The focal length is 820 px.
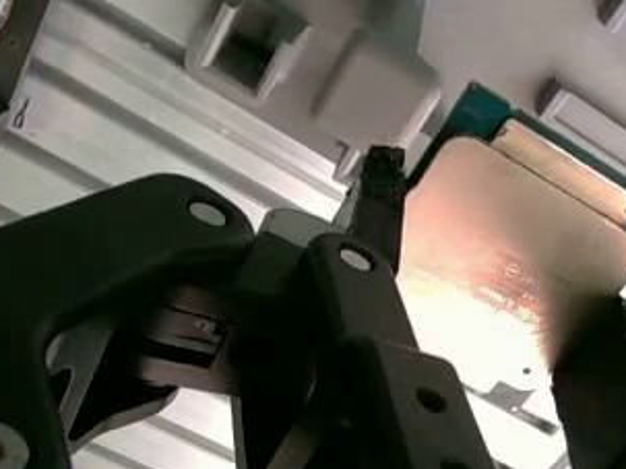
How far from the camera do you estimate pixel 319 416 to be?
0.091 metres

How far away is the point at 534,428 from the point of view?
1.489 feet

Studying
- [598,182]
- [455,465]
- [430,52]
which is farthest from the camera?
[430,52]

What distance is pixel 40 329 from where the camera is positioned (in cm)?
8.1

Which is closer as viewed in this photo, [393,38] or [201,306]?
[201,306]

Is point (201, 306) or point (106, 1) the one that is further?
point (106, 1)

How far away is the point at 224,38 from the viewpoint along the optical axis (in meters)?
0.339

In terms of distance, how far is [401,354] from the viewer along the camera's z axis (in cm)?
8.9

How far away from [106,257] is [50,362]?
0.58 inches

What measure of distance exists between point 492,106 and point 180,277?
0.064 meters

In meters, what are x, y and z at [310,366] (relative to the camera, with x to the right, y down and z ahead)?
(0.000, 0.016, 0.100)

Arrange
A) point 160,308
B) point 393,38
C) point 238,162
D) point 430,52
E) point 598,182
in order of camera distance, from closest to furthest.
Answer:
point 160,308, point 598,182, point 393,38, point 430,52, point 238,162

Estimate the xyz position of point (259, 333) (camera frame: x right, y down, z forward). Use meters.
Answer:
(-0.007, 0.013, 0.107)

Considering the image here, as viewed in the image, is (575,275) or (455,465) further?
(575,275)

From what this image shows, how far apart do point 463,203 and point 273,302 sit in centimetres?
4.6

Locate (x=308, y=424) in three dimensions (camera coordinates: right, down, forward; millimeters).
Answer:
(0, 22, 93)

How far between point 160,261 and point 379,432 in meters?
0.034

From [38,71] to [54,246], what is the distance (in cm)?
33.2

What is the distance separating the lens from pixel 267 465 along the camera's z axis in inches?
4.07

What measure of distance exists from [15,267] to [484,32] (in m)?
0.303

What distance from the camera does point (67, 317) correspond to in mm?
85

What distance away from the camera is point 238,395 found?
110mm

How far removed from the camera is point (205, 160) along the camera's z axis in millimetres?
410
